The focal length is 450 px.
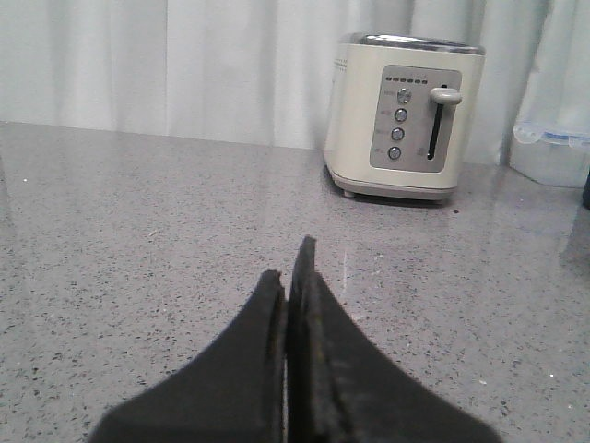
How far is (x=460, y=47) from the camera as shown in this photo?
0.463 m

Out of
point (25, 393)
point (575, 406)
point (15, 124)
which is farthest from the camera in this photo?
point (15, 124)

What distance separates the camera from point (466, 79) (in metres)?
0.470

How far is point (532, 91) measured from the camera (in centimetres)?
73.2

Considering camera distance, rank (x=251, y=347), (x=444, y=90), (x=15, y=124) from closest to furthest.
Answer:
1. (x=251, y=347)
2. (x=444, y=90)
3. (x=15, y=124)

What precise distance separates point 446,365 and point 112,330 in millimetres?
193

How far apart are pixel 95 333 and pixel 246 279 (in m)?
0.108

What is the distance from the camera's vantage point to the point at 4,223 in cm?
38.9

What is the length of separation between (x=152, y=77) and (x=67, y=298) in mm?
515

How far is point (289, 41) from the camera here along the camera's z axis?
2.339 ft

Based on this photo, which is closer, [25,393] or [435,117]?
[25,393]

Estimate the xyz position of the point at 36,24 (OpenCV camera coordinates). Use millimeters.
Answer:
(-398, -271, 700)

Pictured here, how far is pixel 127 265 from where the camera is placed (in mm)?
337

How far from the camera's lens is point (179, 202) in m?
0.473

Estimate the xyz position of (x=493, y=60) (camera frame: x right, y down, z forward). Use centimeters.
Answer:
(30.7, -21.7, 70.6)

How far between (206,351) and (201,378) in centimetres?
1.0

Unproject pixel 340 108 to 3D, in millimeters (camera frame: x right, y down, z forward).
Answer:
(52, -107, 523)

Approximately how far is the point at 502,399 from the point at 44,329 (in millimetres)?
254

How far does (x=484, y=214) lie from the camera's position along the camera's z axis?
51.9 centimetres

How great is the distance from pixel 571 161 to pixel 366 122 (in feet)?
1.166

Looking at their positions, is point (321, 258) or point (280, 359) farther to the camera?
point (321, 258)

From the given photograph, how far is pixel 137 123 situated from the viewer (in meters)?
0.754

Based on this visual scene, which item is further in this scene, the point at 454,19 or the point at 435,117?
the point at 454,19
